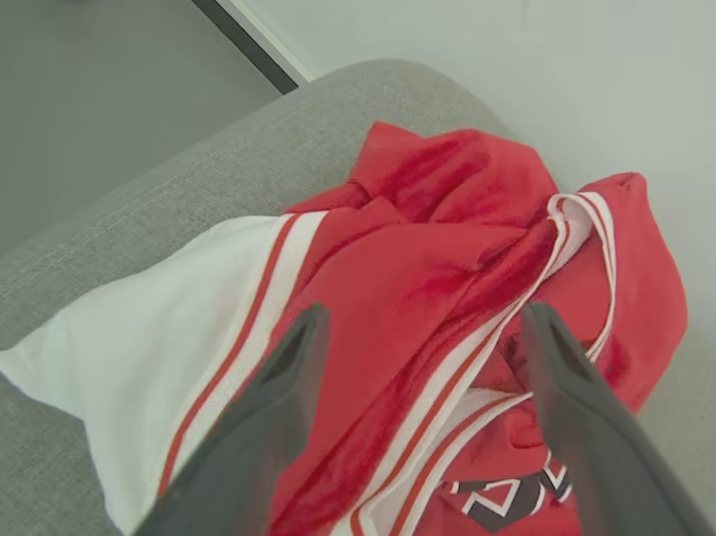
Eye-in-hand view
- Depth of the garment at (400, 245) from the viewer?
- 202 millimetres
- Where along the depth axis is the spot at (612, 69), counting from the camera?
- 423 millimetres
- Is the spot at (368, 500) further back in the scene than the spot at (271, 419)?
- yes
- The spot at (453, 254) to the garment at (400, 245), how far?
- 24 millimetres
- Give me the depth of the spot at (197, 487).
- 68 millimetres
- If I'm looking through this camera, how far away is the spot at (584, 104)?
- 452 millimetres
